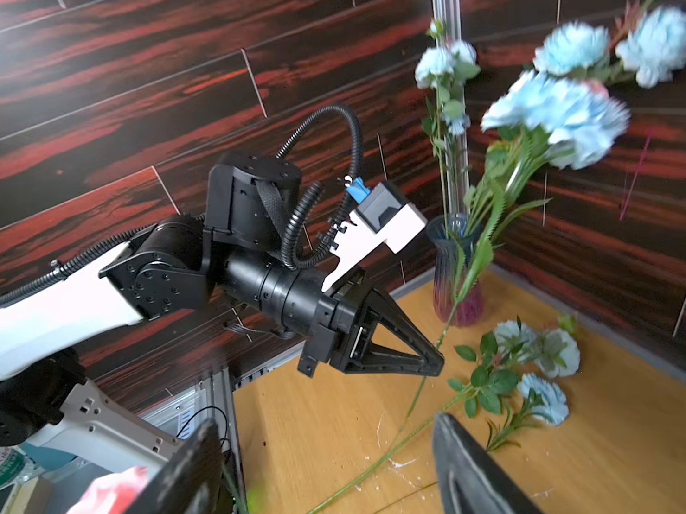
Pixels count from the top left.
point (8, 98) z distance from camera = 17 inches.
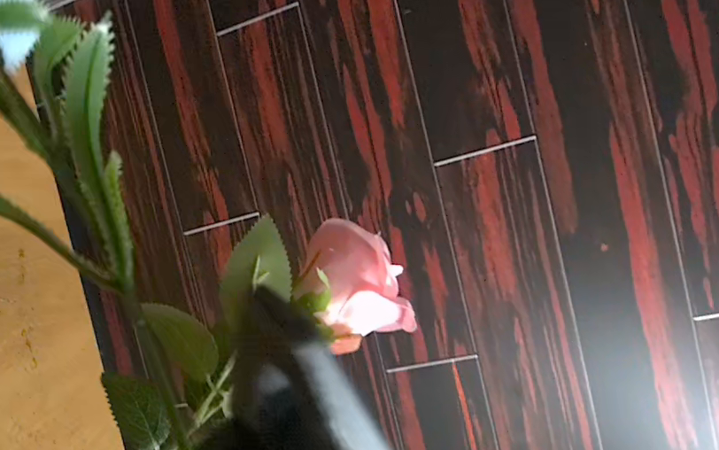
point (478, 108) z distance from camera = 31 inches.
